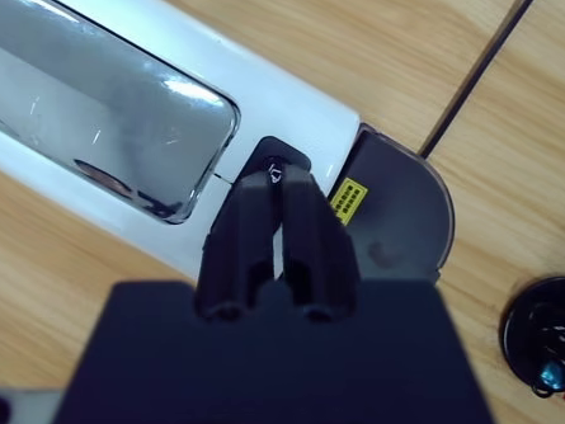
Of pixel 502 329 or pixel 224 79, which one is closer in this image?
pixel 224 79

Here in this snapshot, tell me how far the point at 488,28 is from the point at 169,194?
345mm

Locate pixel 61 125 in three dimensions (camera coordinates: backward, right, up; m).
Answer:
(-0.130, -0.078, 0.031)

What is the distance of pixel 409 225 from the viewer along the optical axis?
0.187 meters

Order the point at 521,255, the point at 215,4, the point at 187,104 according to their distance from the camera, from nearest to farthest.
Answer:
the point at 187,104 < the point at 215,4 < the point at 521,255

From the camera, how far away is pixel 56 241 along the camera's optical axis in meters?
0.363

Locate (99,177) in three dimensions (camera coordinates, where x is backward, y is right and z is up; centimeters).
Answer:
(-13.5, -6.6, 1.3)

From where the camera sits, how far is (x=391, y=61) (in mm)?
342

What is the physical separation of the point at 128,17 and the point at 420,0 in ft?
0.974

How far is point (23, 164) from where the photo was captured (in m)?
0.141

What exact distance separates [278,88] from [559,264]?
1.172 feet

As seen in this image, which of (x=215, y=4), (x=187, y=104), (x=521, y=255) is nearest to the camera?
(x=187, y=104)

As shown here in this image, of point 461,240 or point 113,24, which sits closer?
point 113,24

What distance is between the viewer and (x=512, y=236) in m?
0.360

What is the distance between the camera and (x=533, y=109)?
0.346m

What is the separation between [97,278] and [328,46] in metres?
0.313

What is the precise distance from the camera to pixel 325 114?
141mm

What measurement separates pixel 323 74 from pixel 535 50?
0.636ft

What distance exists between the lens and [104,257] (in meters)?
0.365

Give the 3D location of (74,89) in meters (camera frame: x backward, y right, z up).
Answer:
(-0.128, -0.073, 0.043)

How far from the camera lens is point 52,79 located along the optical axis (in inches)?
5.00

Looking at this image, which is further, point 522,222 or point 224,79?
point 522,222

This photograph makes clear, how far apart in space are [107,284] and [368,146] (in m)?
0.301
